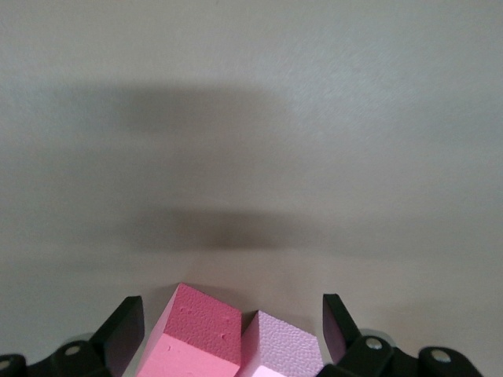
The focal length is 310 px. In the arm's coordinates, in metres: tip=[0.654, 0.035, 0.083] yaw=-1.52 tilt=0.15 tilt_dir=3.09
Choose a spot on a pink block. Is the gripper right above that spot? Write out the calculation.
Pink block: pixel (278, 349)
Spot straight below the gripper: (240, 237)
Gap right in the picture ≈ 0.029 m
Gap up in the picture ≈ -0.083 m
Picture right, in the arm's axes = (cos(yaw), sin(yaw)) = (cos(-1.52), sin(-1.52)) = (0.051, -0.999)
Picture up, in the arm's axes = (-sin(yaw), cos(yaw)) = (0.999, 0.051)
Move = gap right × picture right + gap up × picture up = 0.029 × (0.051, -0.999) + (-0.083) × (0.999, 0.051) = (-0.081, -0.033) m
Target = tip + move = (0.654, 0.035) + (-0.081, -0.033) = (0.573, 0.002) m
Length of the move = √((-0.081)² + (-0.033)²) = 0.087 m
Lined up (within 0.02 m)? 0.087 ≥ 0.02, so no
